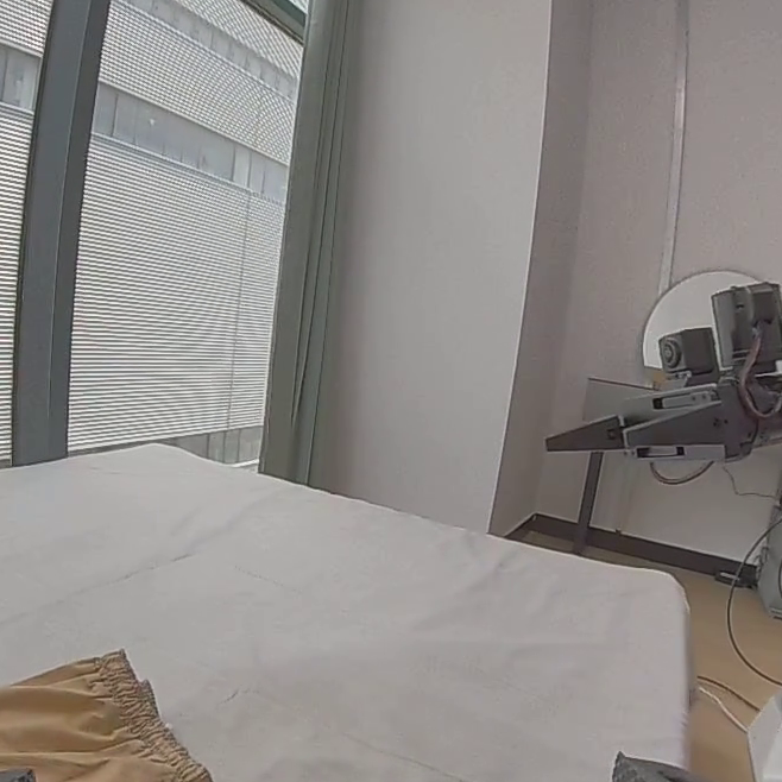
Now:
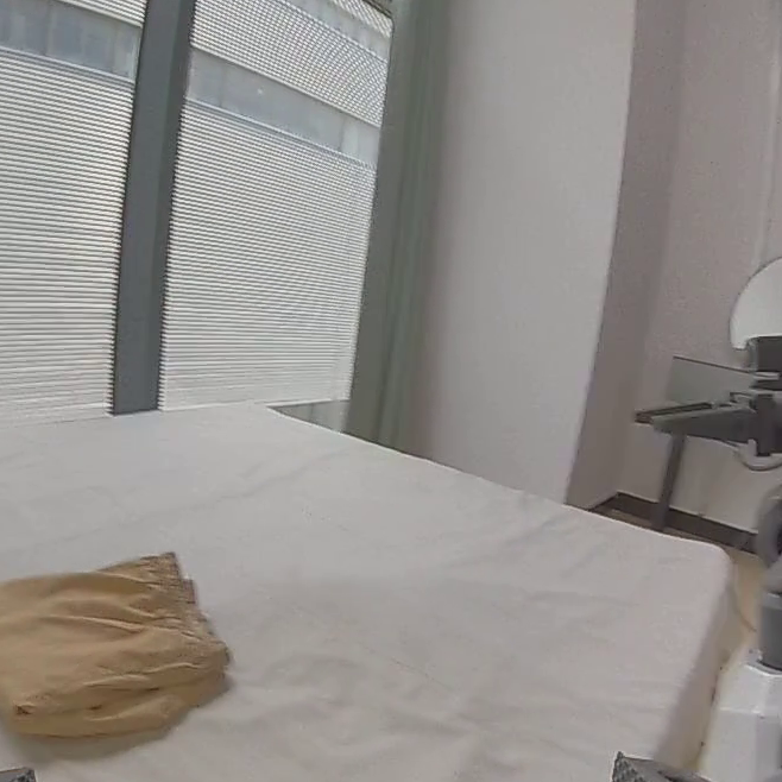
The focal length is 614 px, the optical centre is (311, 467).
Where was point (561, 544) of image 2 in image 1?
[521, 587]
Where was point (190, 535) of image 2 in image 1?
[130, 615]
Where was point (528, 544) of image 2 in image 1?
[489, 592]
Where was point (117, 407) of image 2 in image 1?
[18, 455]
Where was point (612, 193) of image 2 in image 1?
[528, 219]
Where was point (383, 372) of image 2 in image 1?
[298, 408]
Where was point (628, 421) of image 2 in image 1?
[542, 445]
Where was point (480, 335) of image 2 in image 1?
[397, 366]
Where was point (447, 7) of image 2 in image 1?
[360, 33]
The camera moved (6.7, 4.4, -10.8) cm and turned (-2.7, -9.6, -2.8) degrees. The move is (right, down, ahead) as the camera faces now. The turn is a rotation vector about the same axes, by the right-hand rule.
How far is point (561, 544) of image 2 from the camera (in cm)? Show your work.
Same point in image 1: (521, 587)
Lens distortion: too large to triangulate
Depth by eye ≈ 106.8 cm
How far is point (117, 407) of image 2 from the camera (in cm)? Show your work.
Same point in image 1: (18, 455)
Lens distortion: too large to triangulate
Depth by eye ≈ 176.9 cm
